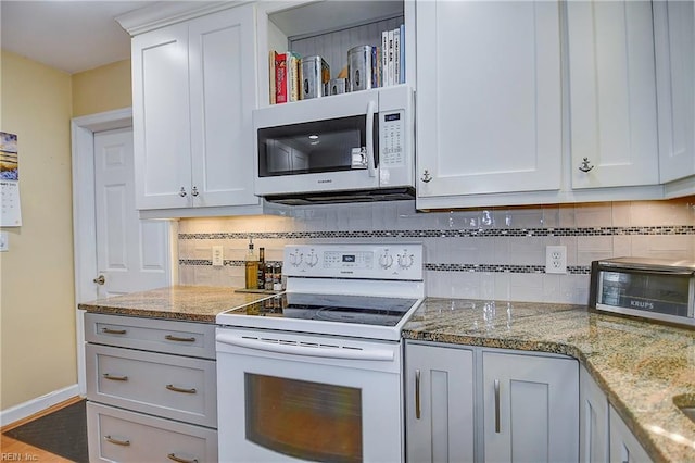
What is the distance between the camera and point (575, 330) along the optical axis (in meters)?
1.26

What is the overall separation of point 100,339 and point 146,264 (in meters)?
0.88

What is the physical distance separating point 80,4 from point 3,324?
2.00 meters

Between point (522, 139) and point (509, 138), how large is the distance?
45mm

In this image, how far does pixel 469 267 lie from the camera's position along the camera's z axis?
1.81 meters

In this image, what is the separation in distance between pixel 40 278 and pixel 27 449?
3.52 ft

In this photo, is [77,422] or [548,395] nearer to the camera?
[548,395]

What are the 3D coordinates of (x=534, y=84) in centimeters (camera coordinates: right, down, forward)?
(69, -54, 142)

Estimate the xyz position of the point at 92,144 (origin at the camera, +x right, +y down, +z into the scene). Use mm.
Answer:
(-1920, -659, 2918)

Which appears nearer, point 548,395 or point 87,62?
point 548,395

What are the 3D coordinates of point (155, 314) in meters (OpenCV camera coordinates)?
(-0.84, 0.36, 1.69)

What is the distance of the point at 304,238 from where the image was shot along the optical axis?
2119 millimetres

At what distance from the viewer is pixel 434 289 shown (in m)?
1.87

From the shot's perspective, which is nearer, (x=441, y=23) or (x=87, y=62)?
(x=441, y=23)

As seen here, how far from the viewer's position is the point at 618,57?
1.33 meters

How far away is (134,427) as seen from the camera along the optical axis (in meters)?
1.79

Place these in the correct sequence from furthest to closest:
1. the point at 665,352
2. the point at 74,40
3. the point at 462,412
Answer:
1. the point at 74,40
2. the point at 462,412
3. the point at 665,352

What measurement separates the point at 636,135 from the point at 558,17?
1.65 feet

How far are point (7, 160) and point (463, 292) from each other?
2.89 meters

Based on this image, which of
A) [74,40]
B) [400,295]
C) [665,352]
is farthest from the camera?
[74,40]

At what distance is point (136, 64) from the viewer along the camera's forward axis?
210 centimetres

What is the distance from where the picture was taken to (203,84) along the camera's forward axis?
6.39 feet

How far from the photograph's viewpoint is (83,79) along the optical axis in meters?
2.85
